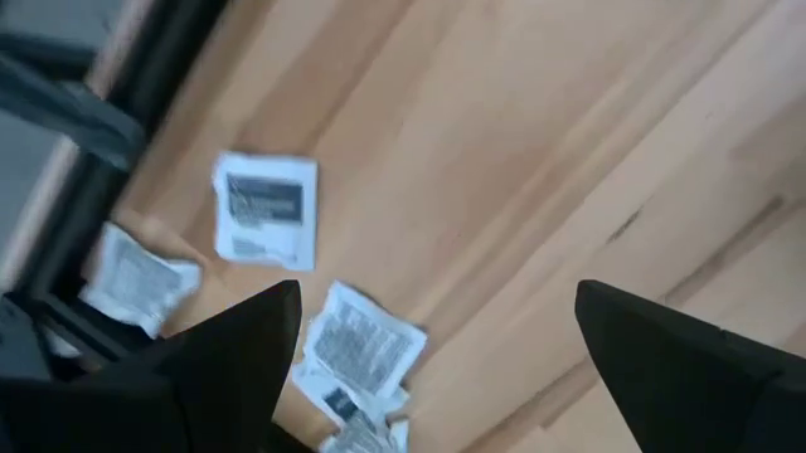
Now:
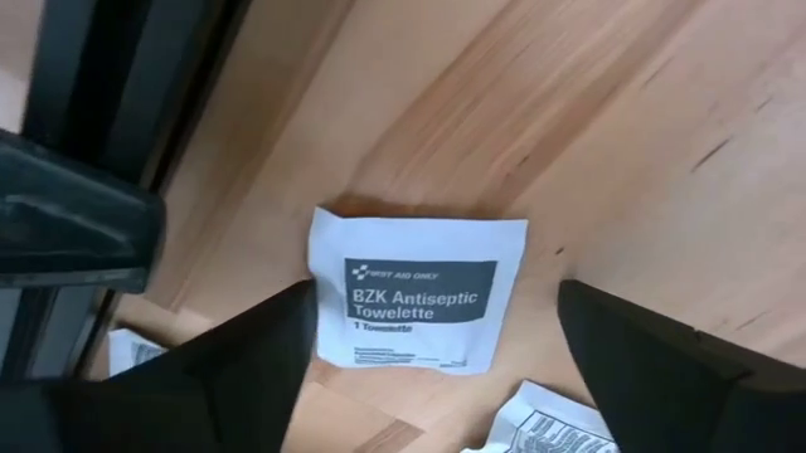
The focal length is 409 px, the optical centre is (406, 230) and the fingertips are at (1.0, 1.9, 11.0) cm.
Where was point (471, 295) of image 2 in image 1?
[292, 206]
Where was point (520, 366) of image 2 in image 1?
[330, 266]
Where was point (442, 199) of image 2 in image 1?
[280, 146]
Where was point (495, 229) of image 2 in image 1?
[301, 165]
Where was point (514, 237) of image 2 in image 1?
[311, 171]
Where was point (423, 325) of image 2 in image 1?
[269, 226]
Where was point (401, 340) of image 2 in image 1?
[257, 235]
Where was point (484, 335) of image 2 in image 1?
[304, 239]
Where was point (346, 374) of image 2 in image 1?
[233, 268]
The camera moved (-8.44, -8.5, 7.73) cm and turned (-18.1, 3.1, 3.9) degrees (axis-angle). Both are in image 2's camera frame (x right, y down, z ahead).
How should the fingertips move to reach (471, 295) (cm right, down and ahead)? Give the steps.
Same point in image 1: (292, 206)
Lens distortion: small
Without the rotation = (292, 206) rotated by (18.1, -3.1, -3.9) degrees = (252, 77)
Shift in x = 252 − 471 = -219 px
Pixels from centre = 252 − 406 = -154 px
Depth = (focal length × move right − pixels from centre × move ahead) / shift = (409 × (-8.44) − (-154) × 7.73) / (-219) = (-3451.96 − (-1190.42)) / (-219) = -2261.54 / (-219) = 10.3 cm
Right of the camera = (x − centre x) × depth / focal length = (471 − 406) × 10.3 / 409 = 1.6 cm
Down from the camera = (y − centre y) × depth / focal length = (295 − 230) × 10.3 / 409 = 1.6 cm
From the fingertips = (right, down, depth) − fingertips = (1.6, 1.6, 10.3) − (1.0, 1.9, 11.0) = (0.6, -0.3, -0.7) cm
Would closing now pinch that exact spot? yes
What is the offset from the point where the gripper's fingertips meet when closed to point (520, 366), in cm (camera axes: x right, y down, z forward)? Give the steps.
Same point in image 1: (330, 266)
Lens distortion: small
Without the rotation = (330, 266) rotated by (18.1, -3.1, -3.9) degrees = (303, 141)
Shift in y = 141 − 366 = -225 px
Pixels from centre = 141 − 230 = -89 px
Depth = (focal length × move down − pixels from centre × move ahead) / shift = (409 × (-8.5) − (-89) × 7.73) / (-225) = (-3476.5 − (-687.97)) / (-225) = -2788.53 / (-225) = 12.4 cm
Right of the camera = (x − centre x) × depth / focal length = (520 − 406) × 12.4 / 409 = 3.5 cm
Down from the camera = (y − centre y) × depth / focal length = (366 − 230) × 12.4 / 409 = 4.1 cm
From the fingertips = (right, down, depth) − fingertips = (3.5, 4.1, 12.4) − (1.0, 1.9, 11.0) = (2.5, 2.2, 1.4) cm
Would closing now pinch that exact spot? no
